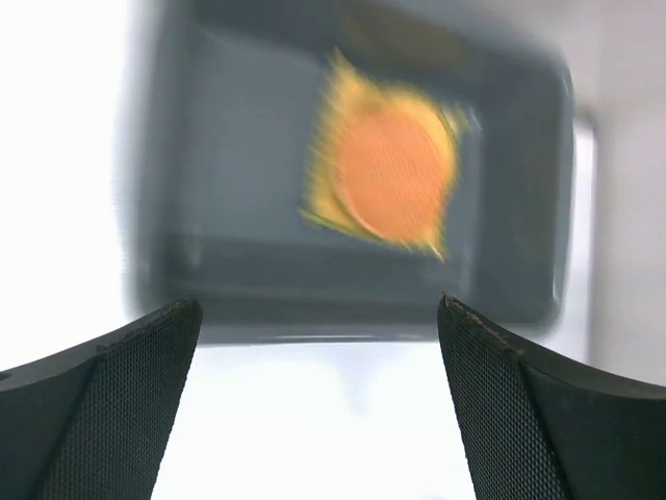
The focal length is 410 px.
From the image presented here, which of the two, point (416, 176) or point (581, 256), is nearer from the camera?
point (416, 176)

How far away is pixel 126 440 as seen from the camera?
3.79 inches

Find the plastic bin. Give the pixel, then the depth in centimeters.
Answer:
(219, 198), 49.1 centimeters

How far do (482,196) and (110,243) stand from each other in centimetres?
52.5

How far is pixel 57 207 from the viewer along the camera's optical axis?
42.6 cm

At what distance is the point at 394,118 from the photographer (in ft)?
1.845

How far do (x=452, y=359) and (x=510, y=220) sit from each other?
0.527 meters

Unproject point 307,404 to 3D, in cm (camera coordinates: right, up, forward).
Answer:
(-3.4, -19.9, 53.9)

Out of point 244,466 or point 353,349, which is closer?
point 244,466

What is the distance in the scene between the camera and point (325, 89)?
0.546 metres

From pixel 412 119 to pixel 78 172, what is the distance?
1.392 feet

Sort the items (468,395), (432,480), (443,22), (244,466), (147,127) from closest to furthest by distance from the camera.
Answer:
(468,395), (147,127), (443,22), (244,466), (432,480)

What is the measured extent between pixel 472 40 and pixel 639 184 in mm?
489

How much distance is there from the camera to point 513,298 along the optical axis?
1.905 feet

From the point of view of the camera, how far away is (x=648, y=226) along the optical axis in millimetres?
719

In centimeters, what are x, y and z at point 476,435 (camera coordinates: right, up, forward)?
(3.8, -4.8, 10.8)

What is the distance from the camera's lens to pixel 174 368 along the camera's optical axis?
12.4 centimetres

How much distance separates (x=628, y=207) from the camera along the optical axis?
752mm
